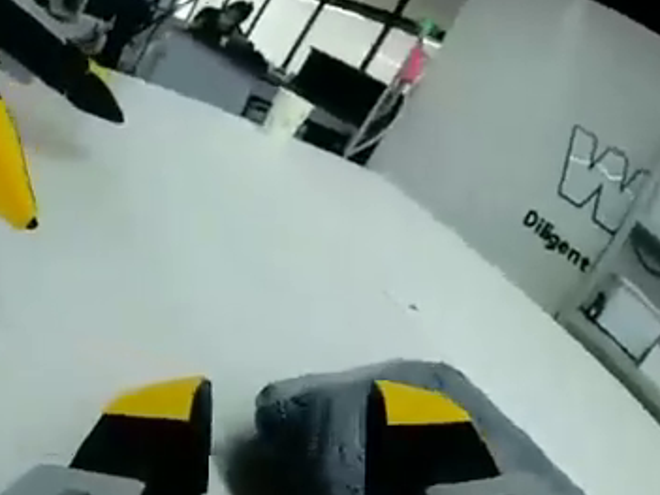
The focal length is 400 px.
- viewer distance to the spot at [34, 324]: 0.12 m
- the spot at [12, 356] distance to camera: 0.10 m
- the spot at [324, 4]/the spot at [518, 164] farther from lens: the spot at [324, 4]
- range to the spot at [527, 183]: 2.32 m
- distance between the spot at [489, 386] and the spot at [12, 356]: 0.33 m
